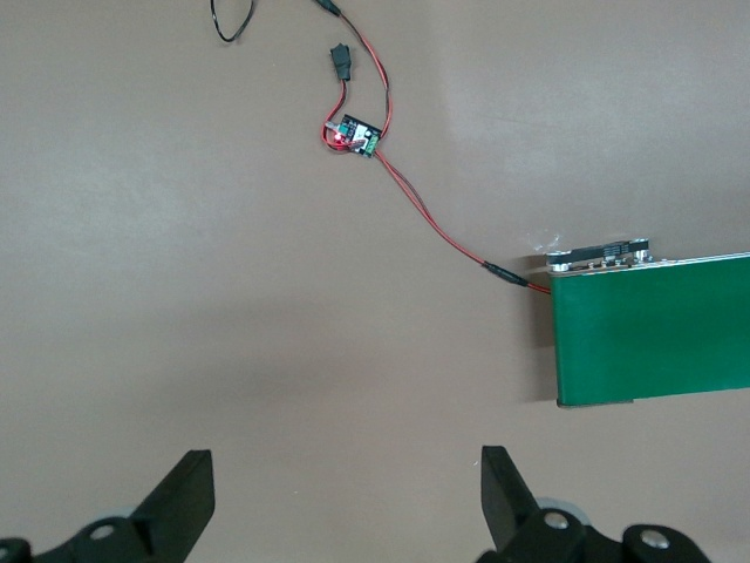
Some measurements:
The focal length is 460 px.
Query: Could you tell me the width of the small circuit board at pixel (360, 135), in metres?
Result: 0.050 metres
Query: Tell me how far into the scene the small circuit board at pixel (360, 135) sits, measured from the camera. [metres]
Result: 0.535 metres
